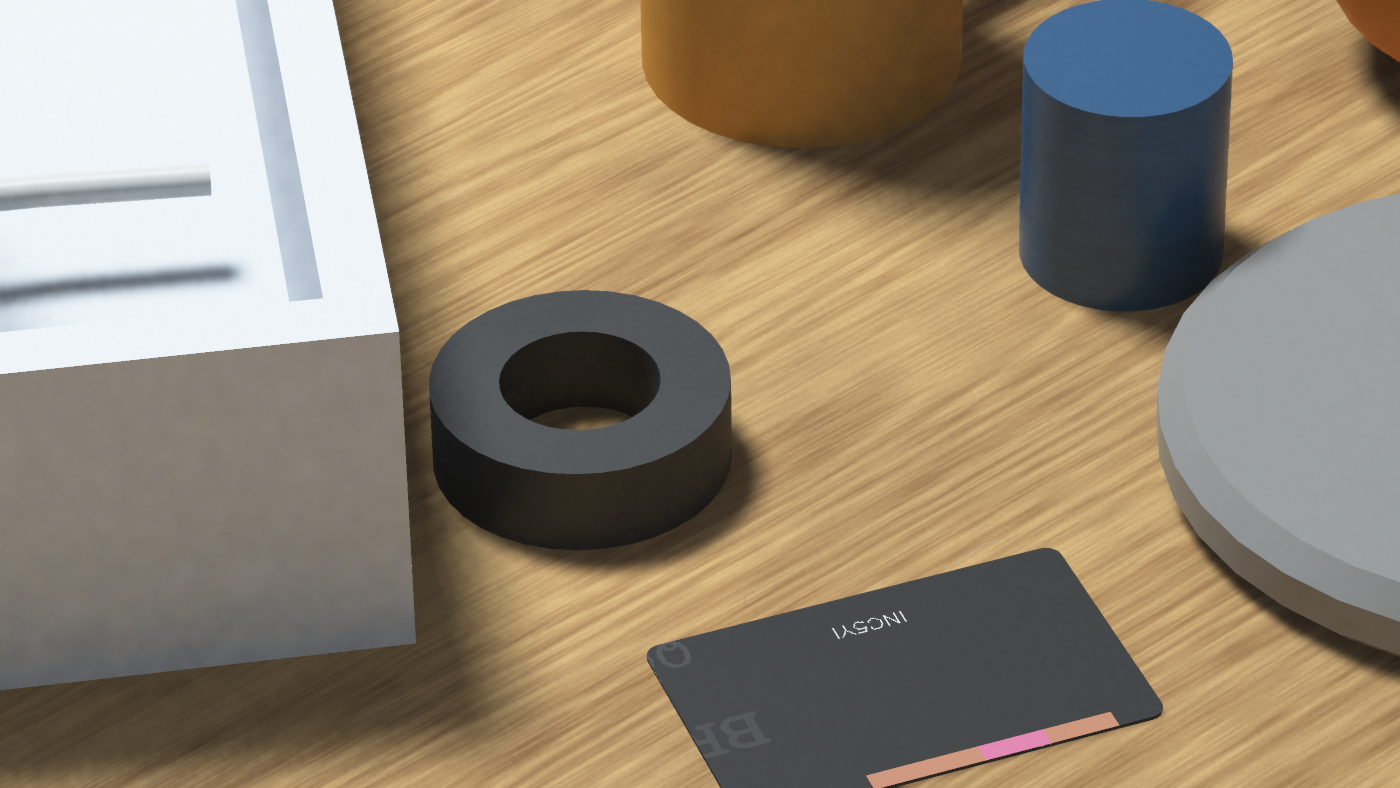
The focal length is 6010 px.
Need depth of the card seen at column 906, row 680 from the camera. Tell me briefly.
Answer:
Approximately 44.9 inches.
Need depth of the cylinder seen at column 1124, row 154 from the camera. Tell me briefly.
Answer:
Approximately 47.7 inches.
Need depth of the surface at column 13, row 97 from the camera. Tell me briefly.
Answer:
Approximately 51.0 inches.
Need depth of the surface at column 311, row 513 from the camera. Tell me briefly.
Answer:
Approximately 44.5 inches.
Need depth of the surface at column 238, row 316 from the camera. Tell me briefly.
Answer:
Approximately 43.8 inches.
